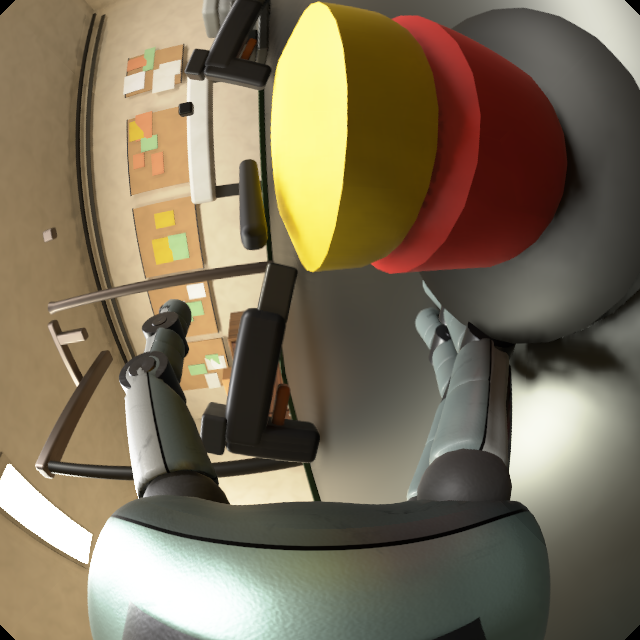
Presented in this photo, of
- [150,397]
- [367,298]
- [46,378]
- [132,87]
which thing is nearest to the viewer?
[150,397]

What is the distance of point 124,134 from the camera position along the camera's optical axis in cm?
267.2

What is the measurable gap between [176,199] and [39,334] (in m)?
2.802

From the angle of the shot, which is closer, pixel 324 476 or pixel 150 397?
pixel 150 397

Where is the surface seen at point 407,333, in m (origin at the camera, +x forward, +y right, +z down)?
(0.174, 0.059, 0.009)

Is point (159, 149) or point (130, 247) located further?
point (130, 247)

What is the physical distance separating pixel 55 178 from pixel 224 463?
4.539m

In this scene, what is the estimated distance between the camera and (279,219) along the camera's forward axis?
831 millimetres

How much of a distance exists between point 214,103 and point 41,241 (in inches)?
127.18

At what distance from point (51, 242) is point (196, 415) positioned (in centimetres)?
460.3

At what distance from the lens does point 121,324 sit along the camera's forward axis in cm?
392.6

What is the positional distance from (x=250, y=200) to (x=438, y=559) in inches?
2.61

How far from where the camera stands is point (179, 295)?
406.3cm

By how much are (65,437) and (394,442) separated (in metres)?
2.310

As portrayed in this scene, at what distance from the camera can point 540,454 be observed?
7.1cm

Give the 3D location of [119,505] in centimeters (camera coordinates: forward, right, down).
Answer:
(272.3, -330.0, 305.3)

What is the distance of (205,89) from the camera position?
173.0cm

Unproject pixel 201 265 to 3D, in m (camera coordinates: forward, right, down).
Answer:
(3.959, -1.919, -0.882)

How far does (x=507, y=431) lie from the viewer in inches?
1.91

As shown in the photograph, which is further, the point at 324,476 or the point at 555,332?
the point at 324,476

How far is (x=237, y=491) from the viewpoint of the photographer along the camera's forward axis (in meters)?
3.858

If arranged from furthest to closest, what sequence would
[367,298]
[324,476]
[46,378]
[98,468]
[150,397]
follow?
[46,378] → [98,468] → [324,476] → [367,298] → [150,397]

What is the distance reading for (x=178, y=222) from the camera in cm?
355.3
